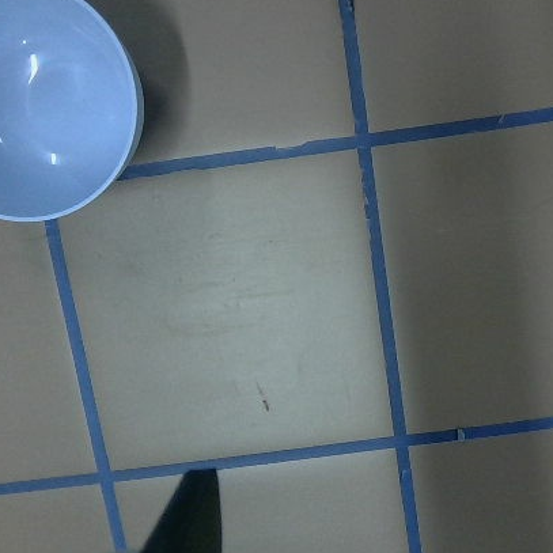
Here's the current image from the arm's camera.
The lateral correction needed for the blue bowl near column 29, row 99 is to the left.
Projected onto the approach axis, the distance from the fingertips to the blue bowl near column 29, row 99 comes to 11.7 inches.
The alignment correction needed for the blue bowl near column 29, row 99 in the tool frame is 9.6 inches left and 5.3 inches up.
